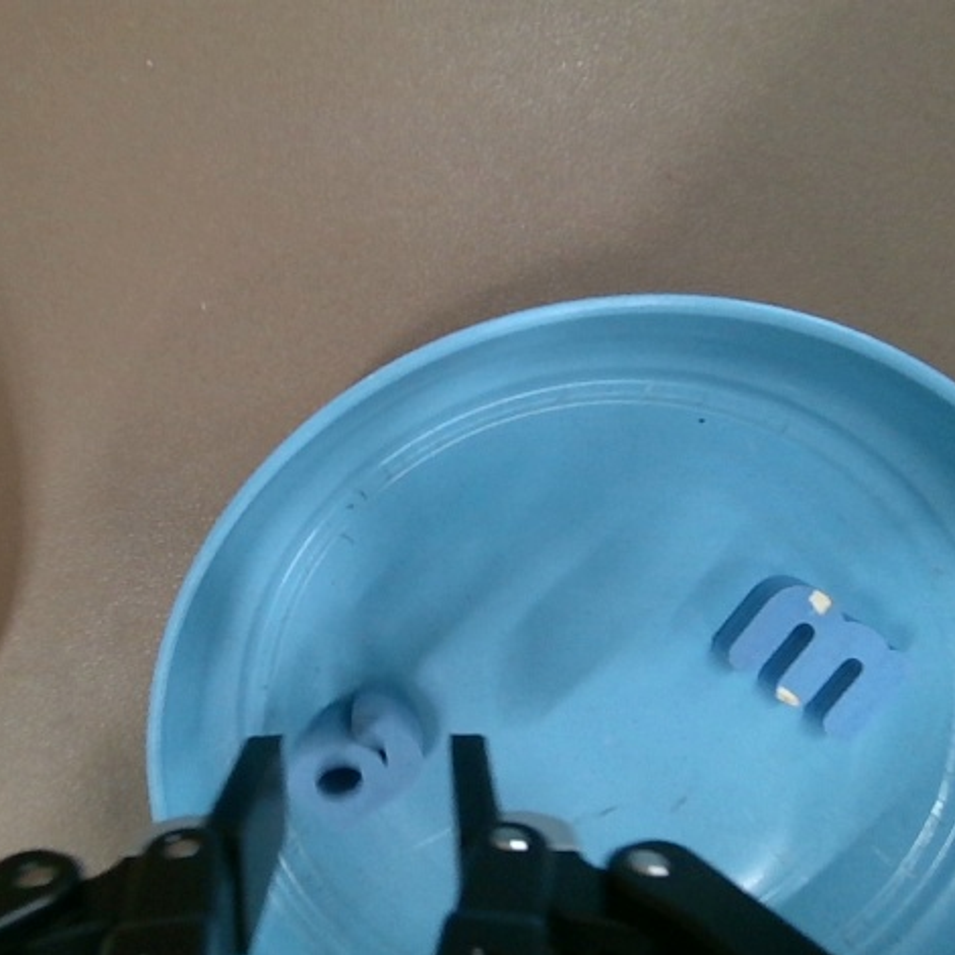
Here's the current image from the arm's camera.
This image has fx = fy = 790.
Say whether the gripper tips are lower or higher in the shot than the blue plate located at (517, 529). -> lower
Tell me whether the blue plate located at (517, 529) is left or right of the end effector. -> right
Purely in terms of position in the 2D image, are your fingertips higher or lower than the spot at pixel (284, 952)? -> higher
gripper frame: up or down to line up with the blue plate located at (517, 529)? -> up
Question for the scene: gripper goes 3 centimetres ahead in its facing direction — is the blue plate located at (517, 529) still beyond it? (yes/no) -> no
